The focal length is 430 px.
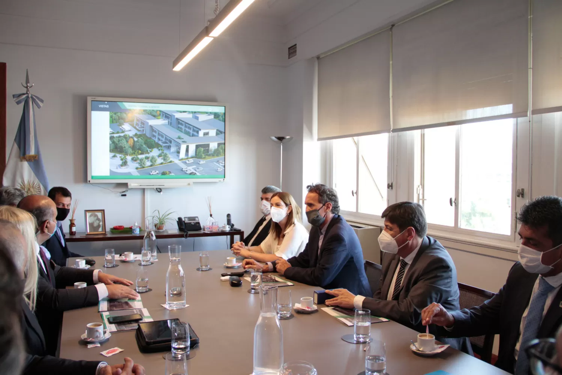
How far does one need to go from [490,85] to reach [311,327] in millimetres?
2650

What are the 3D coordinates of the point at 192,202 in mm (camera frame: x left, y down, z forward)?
(1226, 206, 6020)

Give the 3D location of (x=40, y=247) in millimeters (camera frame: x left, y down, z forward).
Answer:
(1481, 368, 2668)

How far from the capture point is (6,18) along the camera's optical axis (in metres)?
5.07

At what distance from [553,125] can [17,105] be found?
5.54 m

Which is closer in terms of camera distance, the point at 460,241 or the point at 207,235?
the point at 460,241

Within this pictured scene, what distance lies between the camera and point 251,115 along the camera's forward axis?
20.8 feet

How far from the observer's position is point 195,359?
1.59m

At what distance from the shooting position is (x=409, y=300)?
2.07m

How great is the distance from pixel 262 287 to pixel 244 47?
203 inches

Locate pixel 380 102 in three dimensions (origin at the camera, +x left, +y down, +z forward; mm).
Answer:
(-1096, -936, 4754)

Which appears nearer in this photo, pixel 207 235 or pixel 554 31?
pixel 554 31

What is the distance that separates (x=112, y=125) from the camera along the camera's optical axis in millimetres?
5461

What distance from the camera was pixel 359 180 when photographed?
538 cm

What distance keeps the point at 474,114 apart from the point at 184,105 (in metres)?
3.65

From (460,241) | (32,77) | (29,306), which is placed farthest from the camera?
(32,77)

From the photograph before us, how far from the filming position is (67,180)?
17.7ft

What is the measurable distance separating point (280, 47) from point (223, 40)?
2.86 ft

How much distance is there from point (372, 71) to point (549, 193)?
7.92 feet

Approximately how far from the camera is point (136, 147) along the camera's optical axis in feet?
18.4

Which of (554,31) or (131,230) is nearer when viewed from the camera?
(554,31)

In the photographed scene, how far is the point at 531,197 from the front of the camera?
3.24 m

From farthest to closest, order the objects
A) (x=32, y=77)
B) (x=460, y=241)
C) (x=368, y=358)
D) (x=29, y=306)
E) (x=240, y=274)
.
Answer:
(x=32, y=77)
(x=460, y=241)
(x=240, y=274)
(x=29, y=306)
(x=368, y=358)
